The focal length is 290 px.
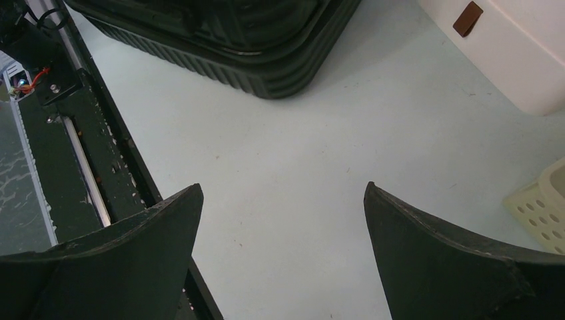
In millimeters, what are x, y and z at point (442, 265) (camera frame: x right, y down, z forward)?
(42, 28, 76)

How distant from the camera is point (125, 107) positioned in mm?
439

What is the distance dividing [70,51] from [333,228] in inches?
20.95

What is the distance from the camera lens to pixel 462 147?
0.336m

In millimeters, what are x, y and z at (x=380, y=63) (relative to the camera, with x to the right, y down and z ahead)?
(132, -134, 397)

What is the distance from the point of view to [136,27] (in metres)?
0.356

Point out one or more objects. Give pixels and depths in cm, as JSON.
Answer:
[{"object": "luggage", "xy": [253, 40], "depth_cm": 28.6}]

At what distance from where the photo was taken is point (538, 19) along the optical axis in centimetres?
27.9

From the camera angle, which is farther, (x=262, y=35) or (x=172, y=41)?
(x=172, y=41)

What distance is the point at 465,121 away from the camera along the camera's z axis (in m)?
0.348

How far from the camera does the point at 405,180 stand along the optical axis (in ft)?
1.090

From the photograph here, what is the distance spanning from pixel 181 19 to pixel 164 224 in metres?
0.237

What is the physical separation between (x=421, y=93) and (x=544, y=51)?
0.398 feet

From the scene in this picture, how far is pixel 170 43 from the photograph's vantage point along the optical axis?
0.341 m

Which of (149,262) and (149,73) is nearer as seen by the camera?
(149,262)

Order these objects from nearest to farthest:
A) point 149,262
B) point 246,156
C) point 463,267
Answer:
point 463,267 → point 149,262 → point 246,156

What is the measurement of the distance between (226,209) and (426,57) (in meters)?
0.334

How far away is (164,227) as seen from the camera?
103mm
